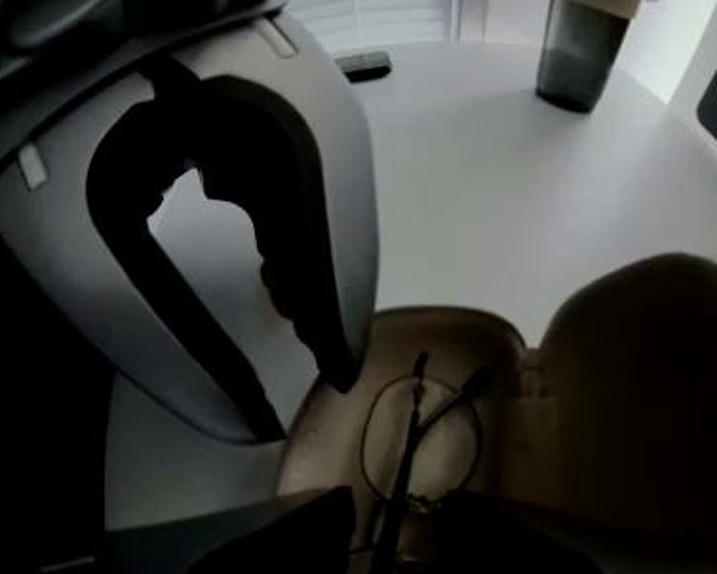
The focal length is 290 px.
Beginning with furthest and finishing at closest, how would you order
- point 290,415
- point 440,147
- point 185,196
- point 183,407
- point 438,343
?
point 185,196
point 440,147
point 290,415
point 438,343
point 183,407

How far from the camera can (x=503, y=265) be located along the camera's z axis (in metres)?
0.146

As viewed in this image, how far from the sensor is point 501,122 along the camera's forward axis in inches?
8.91

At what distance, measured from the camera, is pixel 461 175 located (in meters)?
0.191

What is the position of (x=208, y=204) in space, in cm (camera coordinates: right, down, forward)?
(-12.4, -7.1, 23.2)

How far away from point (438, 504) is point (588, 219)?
0.190m

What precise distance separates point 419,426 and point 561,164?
22.0 cm

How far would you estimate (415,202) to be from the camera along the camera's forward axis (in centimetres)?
18.3

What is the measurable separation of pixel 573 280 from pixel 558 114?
0.207 metres

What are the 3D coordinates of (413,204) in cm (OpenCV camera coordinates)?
(3.4, -5.4, 18.2)

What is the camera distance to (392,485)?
0.284ft

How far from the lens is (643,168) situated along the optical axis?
17.6cm

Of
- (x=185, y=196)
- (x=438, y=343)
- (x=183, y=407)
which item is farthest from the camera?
(x=185, y=196)

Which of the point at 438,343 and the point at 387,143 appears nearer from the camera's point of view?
the point at 438,343

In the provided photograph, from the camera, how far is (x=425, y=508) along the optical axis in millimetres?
79

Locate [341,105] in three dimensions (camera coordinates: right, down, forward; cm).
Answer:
(-0.7, -6.2, 9.4)

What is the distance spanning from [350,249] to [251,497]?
115 mm

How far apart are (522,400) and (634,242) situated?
0.154 metres

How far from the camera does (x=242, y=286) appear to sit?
0.176 meters

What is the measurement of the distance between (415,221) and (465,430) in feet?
0.409

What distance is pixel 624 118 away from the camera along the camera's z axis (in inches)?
8.73

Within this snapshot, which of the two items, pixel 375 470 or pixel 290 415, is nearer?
pixel 375 470

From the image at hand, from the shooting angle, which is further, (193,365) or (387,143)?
(387,143)
